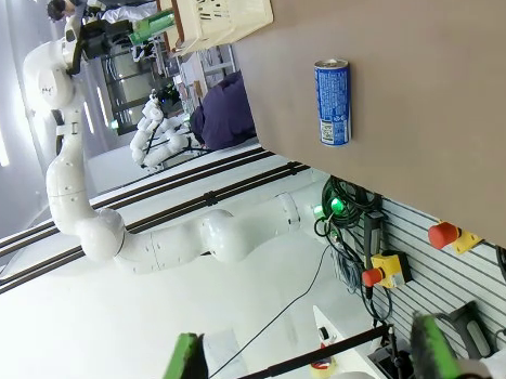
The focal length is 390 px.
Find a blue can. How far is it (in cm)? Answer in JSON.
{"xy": [333, 88], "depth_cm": 56.5}
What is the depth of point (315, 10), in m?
0.592
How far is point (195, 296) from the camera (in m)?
1.736
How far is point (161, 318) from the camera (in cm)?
167.7
